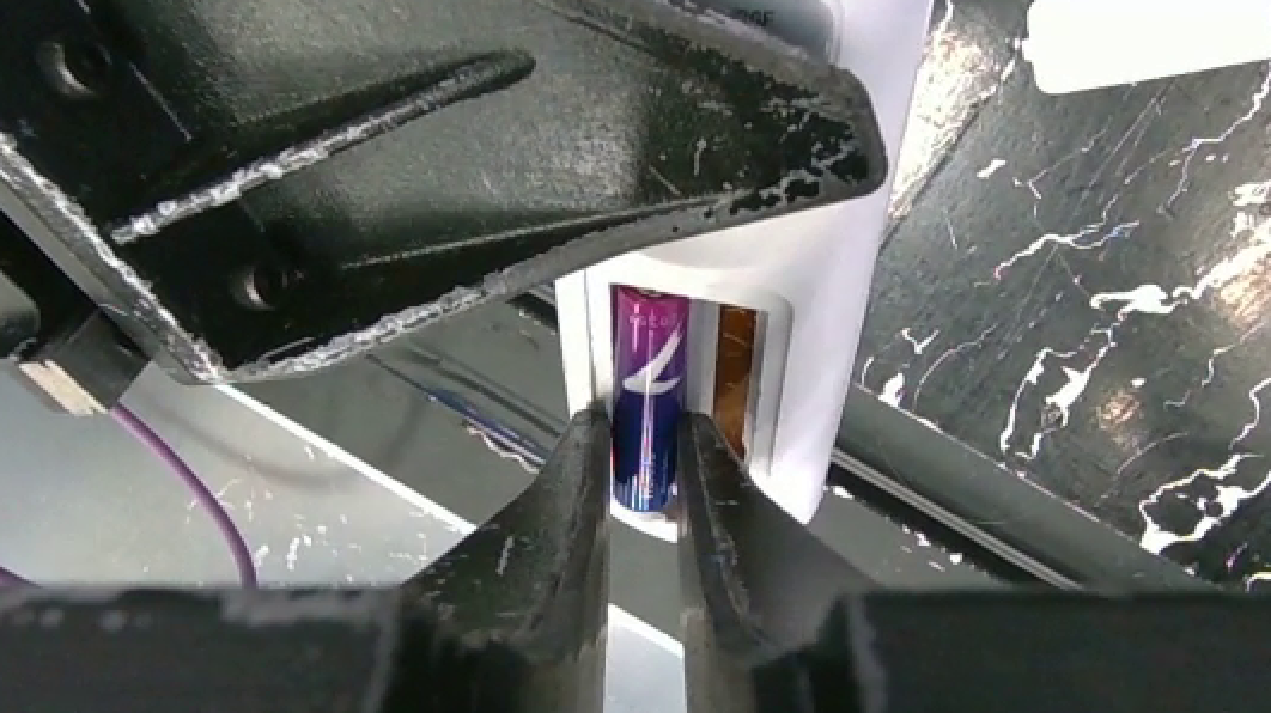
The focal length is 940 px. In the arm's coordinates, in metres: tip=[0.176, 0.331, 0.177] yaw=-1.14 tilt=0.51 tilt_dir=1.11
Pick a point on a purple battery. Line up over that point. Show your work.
Purple battery: pixel (652, 321)
Where the gripper would land: (646, 436)
Error right in the picture ≈ 0.006 m
Error up in the picture ≈ 0.027 m
Picture right, in the arm's axes = (cos(yaw), sin(yaw)) = (cos(-1.14), sin(-1.14)) = (0.418, -0.909)
Picture up, in the arm's axes = (-sin(yaw), cos(yaw)) = (0.909, 0.418)
Move = error right · picture right + error up · picture up = 0.006 · (0.418, -0.909) + 0.027 · (0.909, 0.418) = (0.027, 0.006) m
Target = tip + move = (0.176, 0.331) + (0.027, 0.006) = (0.203, 0.337) m
Distance to move = √(0.027² + 0.006²) = 0.028 m
Already lined up (within 0.02 m)? 0.028 ≥ 0.02, so no
